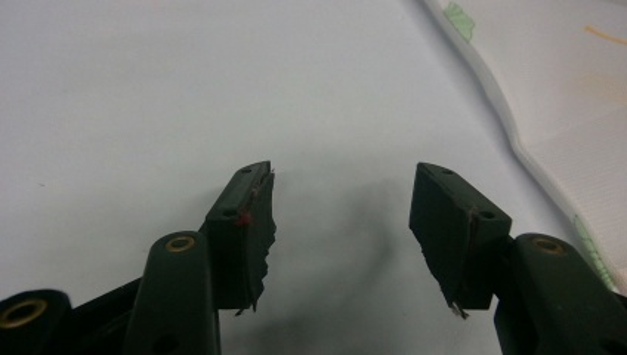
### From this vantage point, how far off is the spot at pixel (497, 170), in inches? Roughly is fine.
That's 5 inches.

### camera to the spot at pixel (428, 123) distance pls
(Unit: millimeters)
It's about 148 millimeters away.

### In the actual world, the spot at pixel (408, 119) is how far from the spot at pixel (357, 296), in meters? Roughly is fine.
Best guess: 0.08 meters.

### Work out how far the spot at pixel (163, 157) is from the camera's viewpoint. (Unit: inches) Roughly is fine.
It's roughly 5 inches from the lens.

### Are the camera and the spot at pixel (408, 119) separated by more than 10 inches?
no

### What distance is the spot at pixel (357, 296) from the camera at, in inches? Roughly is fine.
5 inches, roughly.

